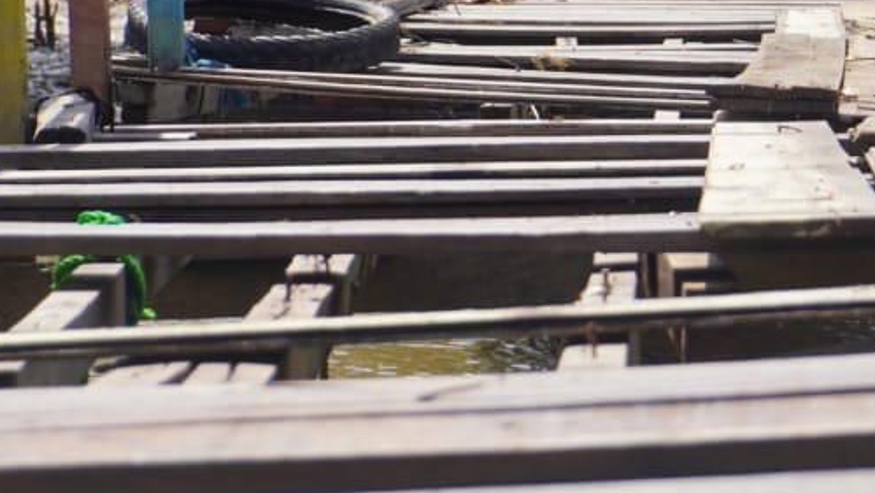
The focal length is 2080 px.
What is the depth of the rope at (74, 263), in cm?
284.6
